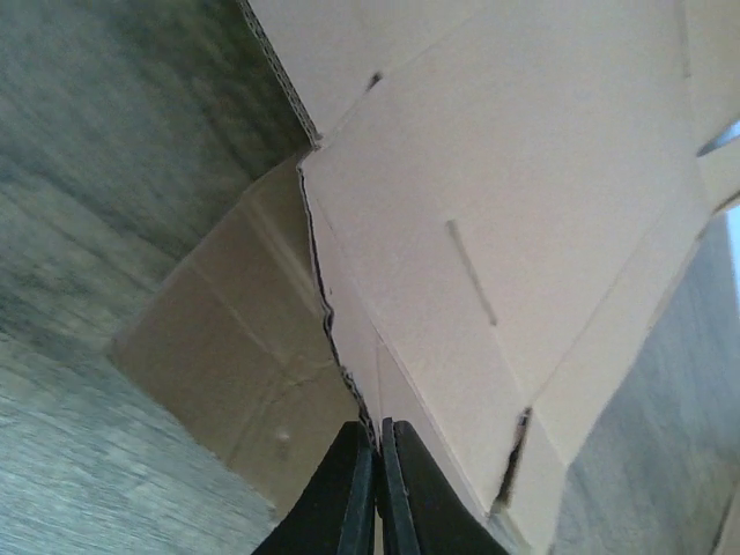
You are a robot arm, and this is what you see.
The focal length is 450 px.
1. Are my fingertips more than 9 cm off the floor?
Nope
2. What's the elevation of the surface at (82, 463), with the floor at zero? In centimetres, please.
0.0 cm
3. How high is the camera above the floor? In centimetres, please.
13.2 cm
